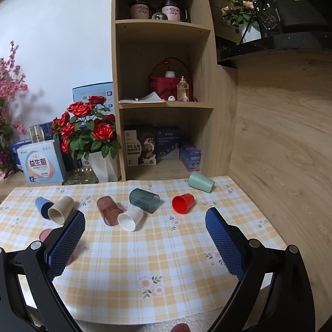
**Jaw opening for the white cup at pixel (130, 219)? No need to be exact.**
6cm

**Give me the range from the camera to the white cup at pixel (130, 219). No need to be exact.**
49cm

